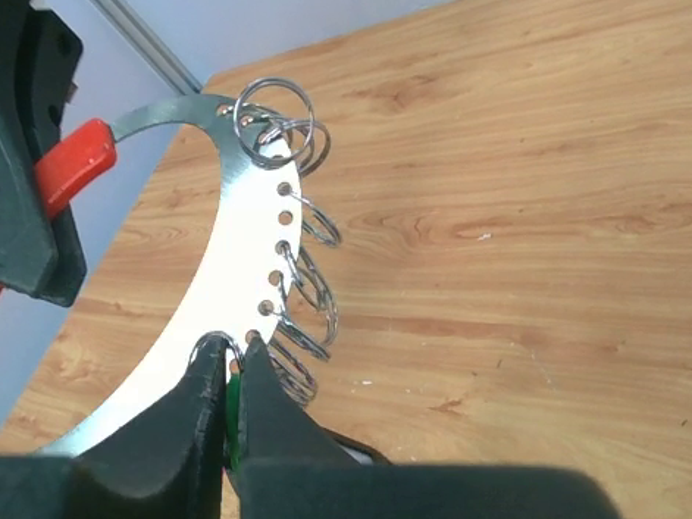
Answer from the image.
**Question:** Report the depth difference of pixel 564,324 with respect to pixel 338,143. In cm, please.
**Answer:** -27.6

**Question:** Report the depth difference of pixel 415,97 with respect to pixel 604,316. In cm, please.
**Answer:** 26.0

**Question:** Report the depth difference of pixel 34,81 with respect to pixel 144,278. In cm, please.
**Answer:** -58.0

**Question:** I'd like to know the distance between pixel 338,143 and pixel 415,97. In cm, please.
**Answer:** 9.6

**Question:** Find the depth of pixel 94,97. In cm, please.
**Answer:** 93.3

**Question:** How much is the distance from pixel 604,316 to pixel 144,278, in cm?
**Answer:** 54.4

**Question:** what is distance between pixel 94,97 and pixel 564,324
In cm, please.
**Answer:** 77.6

